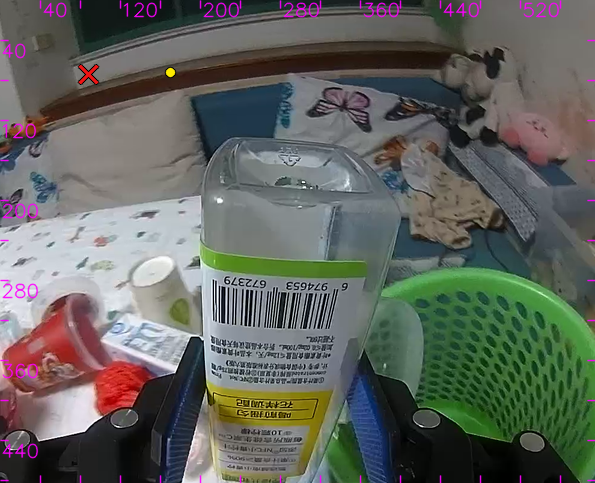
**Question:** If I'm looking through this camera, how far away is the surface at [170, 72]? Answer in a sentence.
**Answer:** Relative to the camera, the surface at [170, 72] sits at a depth of 1.48 metres.

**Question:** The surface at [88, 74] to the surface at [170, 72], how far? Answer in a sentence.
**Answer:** The segment joining the surface at [88, 74] and the surface at [170, 72] has a length of 0.74 metres.

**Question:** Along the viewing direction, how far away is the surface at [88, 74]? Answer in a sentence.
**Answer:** The camera is separated from the surface at [88, 74] by 1.77 metres.

